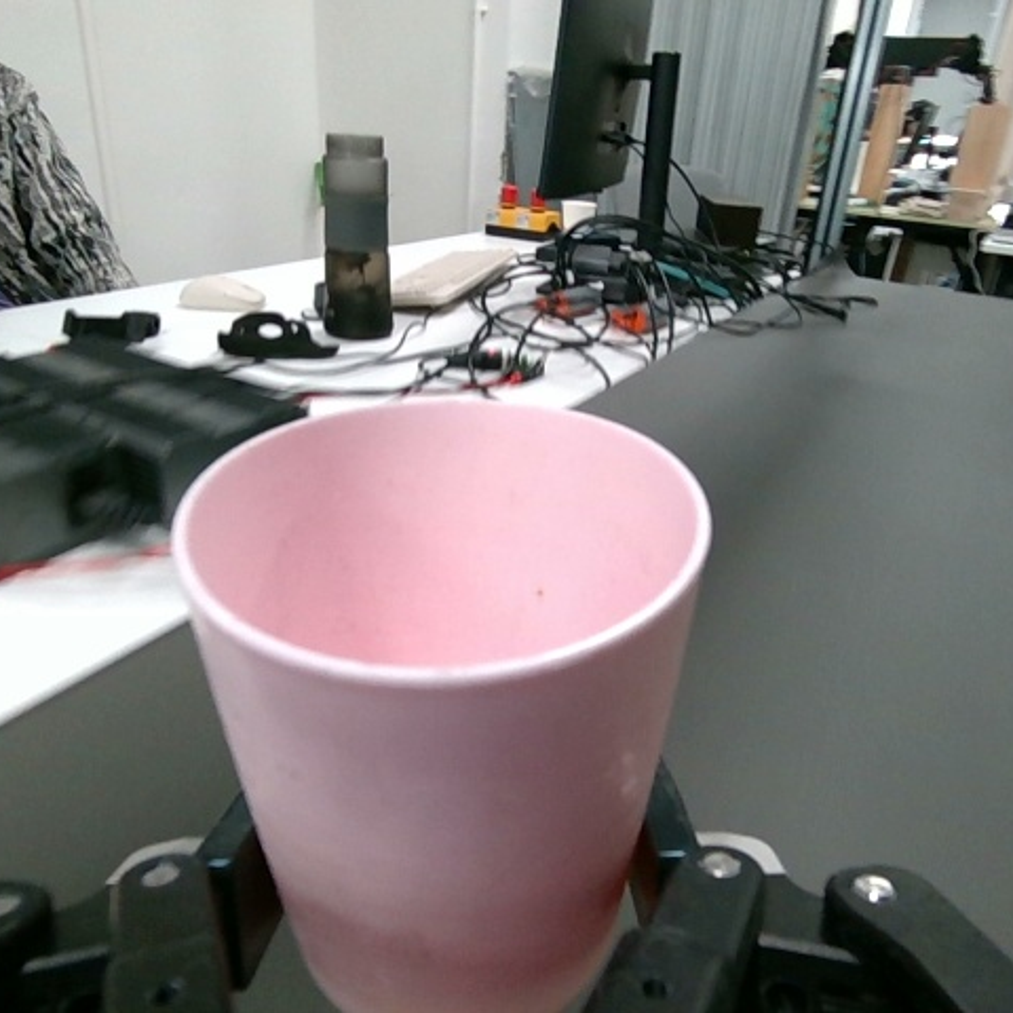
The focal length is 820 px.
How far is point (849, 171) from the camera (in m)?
1.47
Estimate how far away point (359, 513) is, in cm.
13.1
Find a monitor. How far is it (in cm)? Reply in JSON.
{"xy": [596, 96], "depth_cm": 105.4}
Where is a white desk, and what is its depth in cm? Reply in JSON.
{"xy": [89, 613], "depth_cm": 41.7}
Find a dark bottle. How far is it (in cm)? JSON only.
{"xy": [357, 233], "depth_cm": 88.2}
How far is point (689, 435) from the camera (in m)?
0.68
